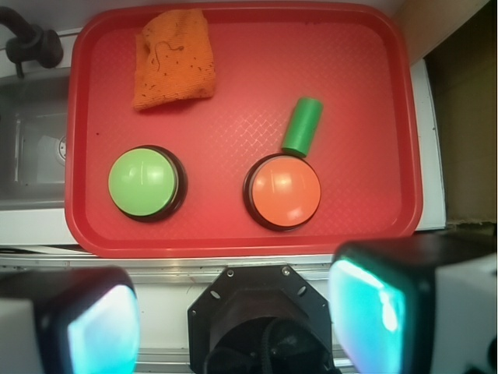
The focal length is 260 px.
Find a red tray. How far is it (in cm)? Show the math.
Position in the image: (366, 86)
Endpoints: (68, 134), (415, 124)
Size in the image = √((415 − 68)² + (134 − 124)²) = 347 px
Real size ≈ 41.4 cm
Distance from the camera = focal length × real size ÷ size in the image = 260 × 41.4 ÷ 347 = 31.0 cm
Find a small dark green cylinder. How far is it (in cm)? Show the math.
Position in the image: (302, 126)
Endpoints: (293, 153), (312, 98)
Size in the image = √((312 − 293)² + (153 − 98)²) = 58 px
Real size ≈ 6.5 cm
Distance from the camera = focal length × real size ÷ size in the image = 260 × 6.5 ÷ 58 = 29.1 cm
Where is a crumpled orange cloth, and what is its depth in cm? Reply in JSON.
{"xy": [173, 59], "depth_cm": 27.2}
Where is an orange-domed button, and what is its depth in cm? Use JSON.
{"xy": [284, 190], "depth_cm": 26.9}
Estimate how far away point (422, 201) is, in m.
0.293
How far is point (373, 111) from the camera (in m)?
0.309
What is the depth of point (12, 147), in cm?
30.4
